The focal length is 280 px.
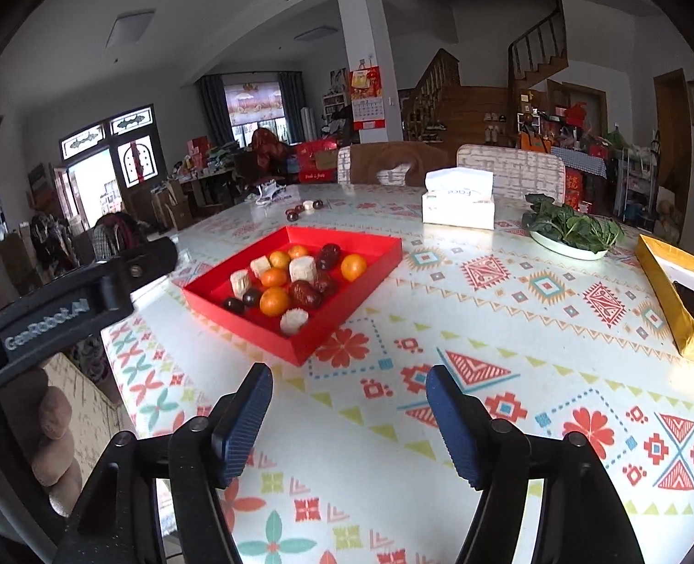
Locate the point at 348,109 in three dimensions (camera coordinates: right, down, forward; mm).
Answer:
(14, -1883, 2675)

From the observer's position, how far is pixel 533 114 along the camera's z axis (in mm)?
1980

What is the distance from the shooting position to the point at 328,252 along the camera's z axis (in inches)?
15.81

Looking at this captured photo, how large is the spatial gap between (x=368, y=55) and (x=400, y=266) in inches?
108.82

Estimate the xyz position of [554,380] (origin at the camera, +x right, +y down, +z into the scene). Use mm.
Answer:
(184, 84, 189)

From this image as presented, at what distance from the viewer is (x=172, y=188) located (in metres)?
3.662

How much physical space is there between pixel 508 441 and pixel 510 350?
0.201m

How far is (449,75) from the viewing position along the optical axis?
3607mm

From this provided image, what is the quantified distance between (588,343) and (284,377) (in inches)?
12.38

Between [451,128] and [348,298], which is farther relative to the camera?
[451,128]

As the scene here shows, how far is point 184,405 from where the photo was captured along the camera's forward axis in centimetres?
22.2

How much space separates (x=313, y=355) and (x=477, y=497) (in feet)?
0.642

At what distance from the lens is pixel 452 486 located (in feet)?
0.455

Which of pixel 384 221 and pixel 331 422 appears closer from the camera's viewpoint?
pixel 331 422

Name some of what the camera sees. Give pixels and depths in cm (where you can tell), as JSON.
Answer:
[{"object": "tissue box", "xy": [459, 196], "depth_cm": 47.4}, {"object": "gold box", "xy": [679, 294]}, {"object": "red tray", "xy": [375, 246], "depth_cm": 42.1}]

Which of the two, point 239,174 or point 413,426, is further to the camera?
point 239,174

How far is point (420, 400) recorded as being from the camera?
205 mm

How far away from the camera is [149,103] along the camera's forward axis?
3.497 m
